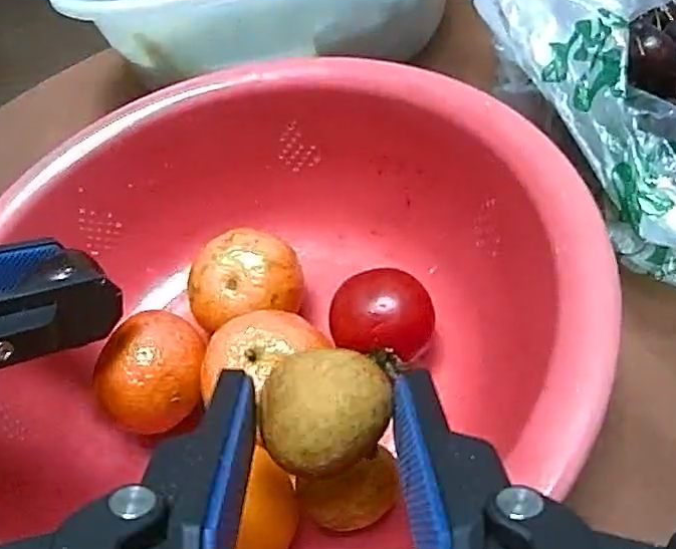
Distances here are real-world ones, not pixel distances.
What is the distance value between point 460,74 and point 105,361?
20.3cm

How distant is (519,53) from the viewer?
0.615 ft

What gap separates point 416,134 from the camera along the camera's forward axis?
18.4 centimetres

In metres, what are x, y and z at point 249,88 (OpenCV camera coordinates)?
(-0.030, -0.062, 0.202)

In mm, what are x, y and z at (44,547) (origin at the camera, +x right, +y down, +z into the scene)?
(-40, 38, 73)

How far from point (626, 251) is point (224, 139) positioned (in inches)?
5.43

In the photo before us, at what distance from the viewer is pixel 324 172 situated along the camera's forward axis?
207mm

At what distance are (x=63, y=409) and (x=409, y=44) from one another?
210 millimetres

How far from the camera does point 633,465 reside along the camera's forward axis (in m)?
0.147

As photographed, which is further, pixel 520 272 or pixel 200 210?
pixel 200 210

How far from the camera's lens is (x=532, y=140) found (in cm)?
15.5

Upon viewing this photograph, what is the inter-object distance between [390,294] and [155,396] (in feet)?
0.223

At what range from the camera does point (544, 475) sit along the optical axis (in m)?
0.099

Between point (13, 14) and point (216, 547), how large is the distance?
2379 millimetres

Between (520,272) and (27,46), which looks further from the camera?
(27,46)

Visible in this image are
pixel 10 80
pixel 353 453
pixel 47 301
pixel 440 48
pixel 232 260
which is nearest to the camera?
pixel 353 453

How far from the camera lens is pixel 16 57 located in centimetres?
161.7

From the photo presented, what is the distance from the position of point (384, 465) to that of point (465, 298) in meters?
0.056

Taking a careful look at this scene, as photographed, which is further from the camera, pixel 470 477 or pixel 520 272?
pixel 520 272

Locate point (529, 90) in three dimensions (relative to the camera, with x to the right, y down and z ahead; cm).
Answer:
(6.3, -6.0, 19.1)

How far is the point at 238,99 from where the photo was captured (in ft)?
0.665

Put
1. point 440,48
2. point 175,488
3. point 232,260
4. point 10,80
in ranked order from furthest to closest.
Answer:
point 10,80
point 440,48
point 232,260
point 175,488

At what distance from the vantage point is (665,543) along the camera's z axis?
13.1 centimetres
